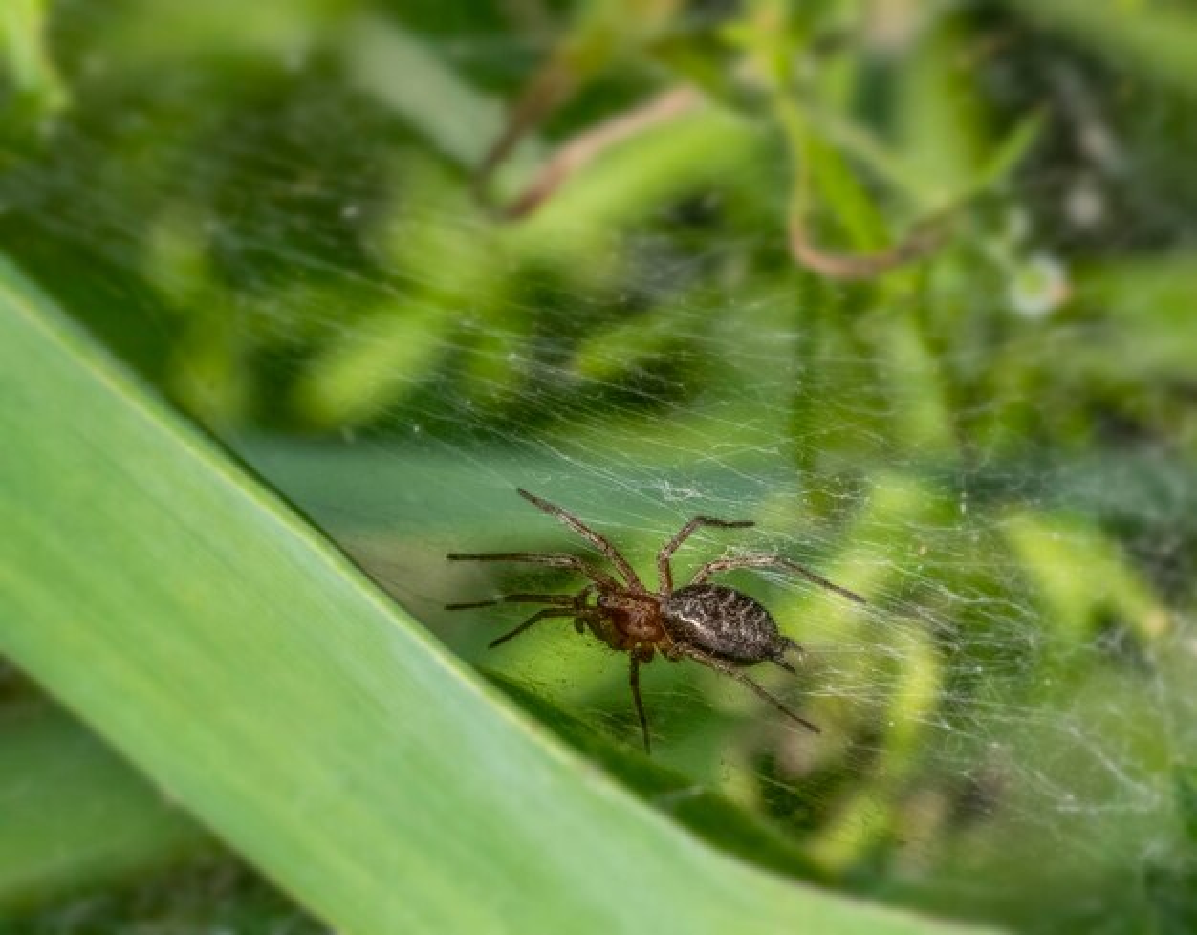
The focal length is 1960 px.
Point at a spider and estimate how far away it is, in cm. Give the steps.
Location: (664, 612)
Edge pixels: (450, 559), (863, 601)
Apparent span = √((863 - 450)² + (601 - 559)²) = 415 px
Actual span ≈ 2.3 cm
Depth = focal length · actual span / apparent span = 1960 · 2.3 / 415 = 10.9 cm
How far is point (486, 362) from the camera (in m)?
0.115
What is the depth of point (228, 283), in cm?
12.7
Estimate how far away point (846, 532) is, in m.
0.105
